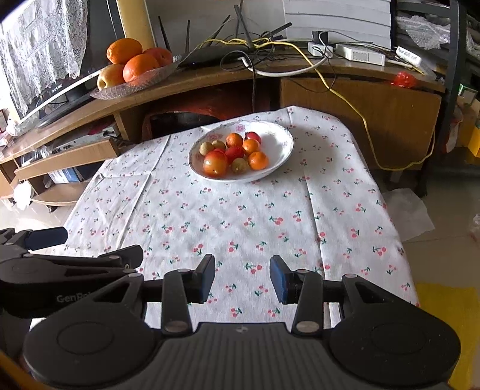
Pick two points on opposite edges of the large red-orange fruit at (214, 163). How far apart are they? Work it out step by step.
Physical span ≈ 4.0 cm
Edge pixels: (204, 160), (228, 167)
Apparent span = √((228 - 204)² + (167 - 160)²) = 25 px
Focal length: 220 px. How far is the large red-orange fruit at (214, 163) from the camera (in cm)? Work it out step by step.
Distance = focal length · physical span / apparent span = 220 · 4.0 / 25 = 35.2 cm
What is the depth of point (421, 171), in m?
0.536
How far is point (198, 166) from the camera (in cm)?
37.5
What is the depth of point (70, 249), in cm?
31.8
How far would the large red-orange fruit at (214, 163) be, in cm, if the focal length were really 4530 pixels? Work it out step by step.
Distance = focal length · physical span / apparent span = 4530 · 4.0 / 25 = 724.8 cm
